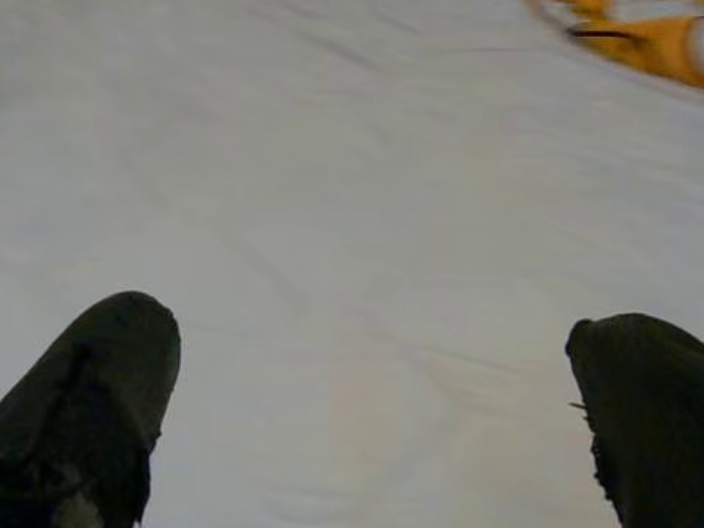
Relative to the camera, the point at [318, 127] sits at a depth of 500 mm.
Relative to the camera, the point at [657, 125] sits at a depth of 542 mm.
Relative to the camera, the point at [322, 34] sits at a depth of 653 mm.
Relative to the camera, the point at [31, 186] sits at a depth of 406 mm.
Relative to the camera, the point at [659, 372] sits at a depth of 81 mm.
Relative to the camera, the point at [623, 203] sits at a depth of 448 mm.
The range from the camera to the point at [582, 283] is 378 mm.
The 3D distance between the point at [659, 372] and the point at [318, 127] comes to 443 mm.
